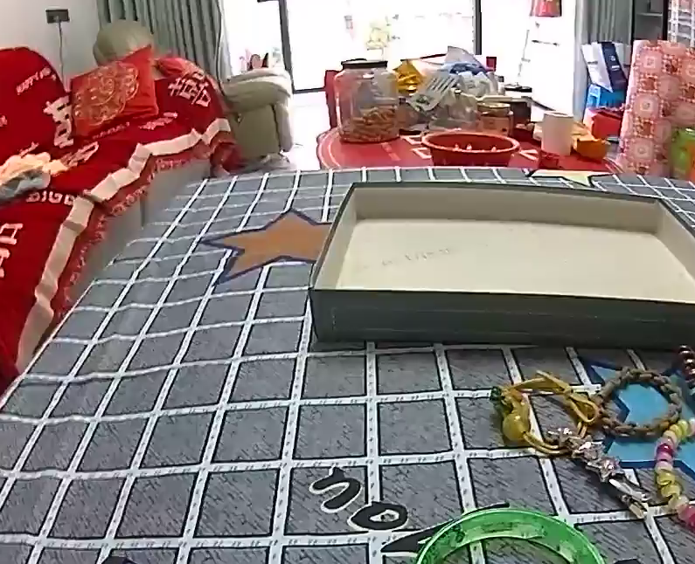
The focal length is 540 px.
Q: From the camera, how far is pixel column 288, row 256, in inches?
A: 17.2 inches.
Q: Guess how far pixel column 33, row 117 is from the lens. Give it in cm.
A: 180.9 centimetres.
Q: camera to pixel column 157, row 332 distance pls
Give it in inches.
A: 13.8 inches.
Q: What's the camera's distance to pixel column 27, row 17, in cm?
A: 221.2 centimetres.
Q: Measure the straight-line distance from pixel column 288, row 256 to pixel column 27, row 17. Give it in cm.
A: 278.9 centimetres.
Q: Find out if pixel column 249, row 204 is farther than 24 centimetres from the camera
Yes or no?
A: Yes.
